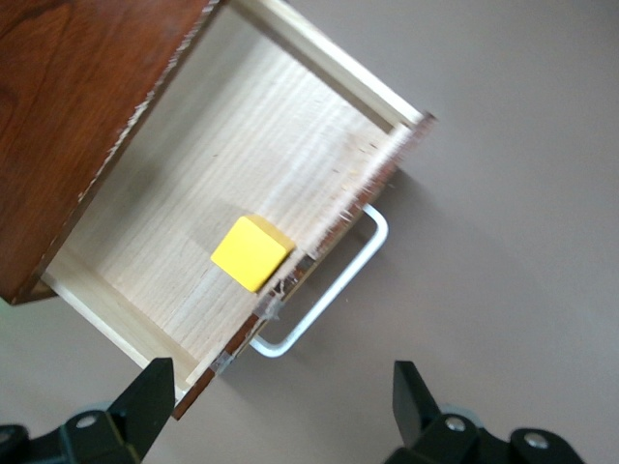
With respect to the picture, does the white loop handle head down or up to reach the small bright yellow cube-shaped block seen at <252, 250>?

up

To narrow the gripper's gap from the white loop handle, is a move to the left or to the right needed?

left

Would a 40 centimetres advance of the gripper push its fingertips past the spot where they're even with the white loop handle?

yes

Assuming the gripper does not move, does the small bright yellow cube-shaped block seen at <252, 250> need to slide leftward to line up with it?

no

